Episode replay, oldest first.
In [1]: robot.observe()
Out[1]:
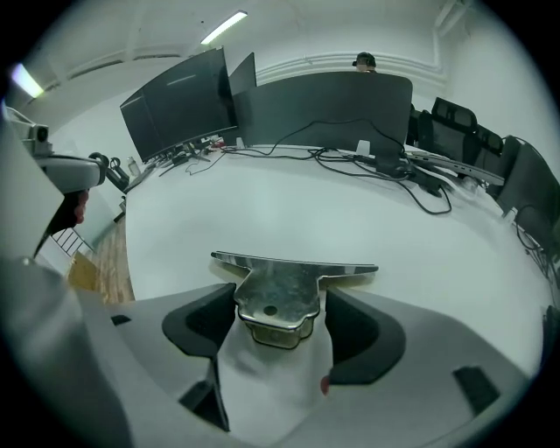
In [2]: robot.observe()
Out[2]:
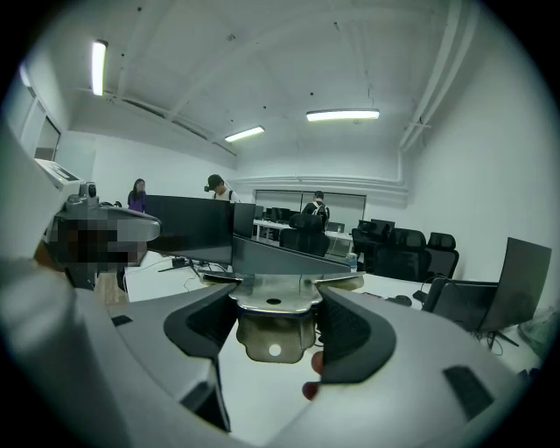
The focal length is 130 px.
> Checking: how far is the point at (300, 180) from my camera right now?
346.4 cm
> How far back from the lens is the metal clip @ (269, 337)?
6.5 cm
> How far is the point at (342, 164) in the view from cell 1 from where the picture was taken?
32.9 cm
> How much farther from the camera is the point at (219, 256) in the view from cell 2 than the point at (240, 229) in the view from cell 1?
51.2 cm
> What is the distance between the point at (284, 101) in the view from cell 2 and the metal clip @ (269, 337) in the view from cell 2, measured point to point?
332.0 cm
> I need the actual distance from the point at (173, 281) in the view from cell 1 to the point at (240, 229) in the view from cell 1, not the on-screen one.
11.8 cm
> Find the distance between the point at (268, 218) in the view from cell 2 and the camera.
423.4 cm
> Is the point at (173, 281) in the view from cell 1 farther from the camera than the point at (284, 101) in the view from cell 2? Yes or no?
no
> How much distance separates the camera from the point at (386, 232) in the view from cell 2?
196.7 cm
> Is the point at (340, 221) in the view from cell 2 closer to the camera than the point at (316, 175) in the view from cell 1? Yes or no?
no
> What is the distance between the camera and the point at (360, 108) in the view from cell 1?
26.7 cm
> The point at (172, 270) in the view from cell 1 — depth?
14.6 cm
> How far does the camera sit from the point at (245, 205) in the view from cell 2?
82.2 cm
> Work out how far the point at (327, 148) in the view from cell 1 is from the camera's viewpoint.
39.8 cm
